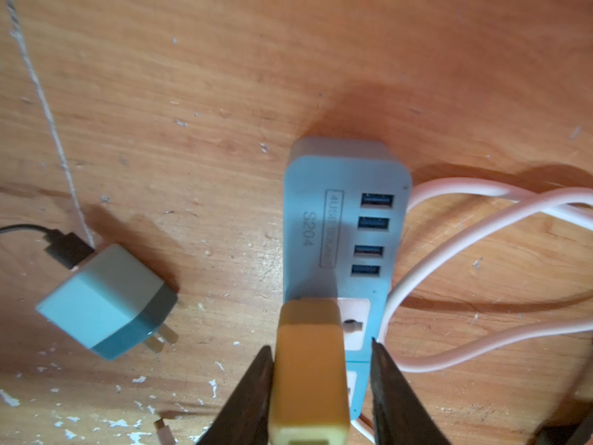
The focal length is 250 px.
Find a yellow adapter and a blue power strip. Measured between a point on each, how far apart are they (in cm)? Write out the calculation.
Yellow adapter: pixel (309, 385), depth: about 8.0 cm
Blue power strip: pixel (321, 231), depth: about 9.7 cm
Difference across the image: about 4.5 cm
Depth difference = 9.7 - 8.0 = 1.7 cm
Total distance = sqrt(difference across the image^2 + depth difference^2) = sqrt(4.5^2 + 1.7^2) = 4.8 cm
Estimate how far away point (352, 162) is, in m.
0.088
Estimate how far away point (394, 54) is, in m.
0.104
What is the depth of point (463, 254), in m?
0.148
